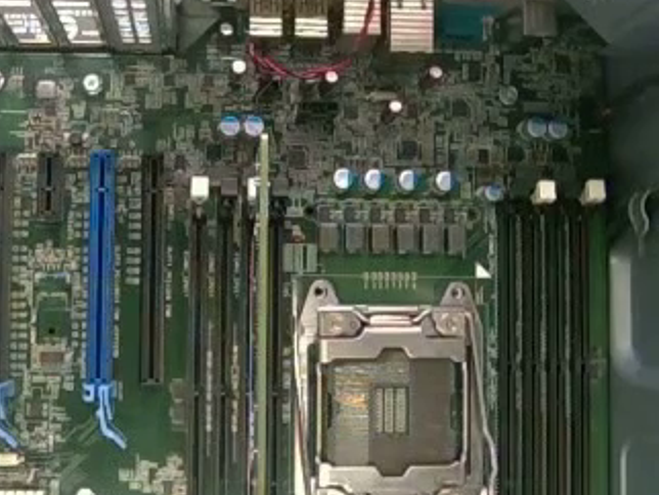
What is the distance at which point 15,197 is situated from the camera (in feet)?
1.009

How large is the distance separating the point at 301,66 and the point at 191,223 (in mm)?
78

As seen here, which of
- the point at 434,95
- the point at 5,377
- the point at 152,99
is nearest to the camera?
the point at 5,377

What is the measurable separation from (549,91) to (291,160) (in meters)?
0.112

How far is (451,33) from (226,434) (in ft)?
0.609

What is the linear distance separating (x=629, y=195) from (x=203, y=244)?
0.170 m

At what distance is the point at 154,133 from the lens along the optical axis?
1.048ft

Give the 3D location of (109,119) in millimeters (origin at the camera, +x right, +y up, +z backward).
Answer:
(-88, 52, -317)

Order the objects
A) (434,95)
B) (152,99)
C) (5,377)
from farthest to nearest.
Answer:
(434,95) → (152,99) → (5,377)

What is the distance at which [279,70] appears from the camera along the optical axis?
32.7 cm

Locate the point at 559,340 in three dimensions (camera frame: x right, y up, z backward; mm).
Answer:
(92, -38, -341)

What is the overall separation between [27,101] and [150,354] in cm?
11.3

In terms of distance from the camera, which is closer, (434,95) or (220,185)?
(220,185)

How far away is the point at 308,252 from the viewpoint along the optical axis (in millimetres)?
327

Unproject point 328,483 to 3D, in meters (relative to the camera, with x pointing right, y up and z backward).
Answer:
(-0.001, -0.093, -0.319)

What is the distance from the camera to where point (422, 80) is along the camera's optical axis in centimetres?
33.9

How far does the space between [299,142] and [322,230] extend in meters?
0.037

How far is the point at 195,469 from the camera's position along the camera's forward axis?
1.025 ft

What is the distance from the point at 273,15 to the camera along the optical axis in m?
0.313

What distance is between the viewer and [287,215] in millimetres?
326

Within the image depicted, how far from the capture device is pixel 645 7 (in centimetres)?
27.3

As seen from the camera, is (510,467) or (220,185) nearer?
(220,185)

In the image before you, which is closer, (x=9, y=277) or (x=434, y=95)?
(x=9, y=277)
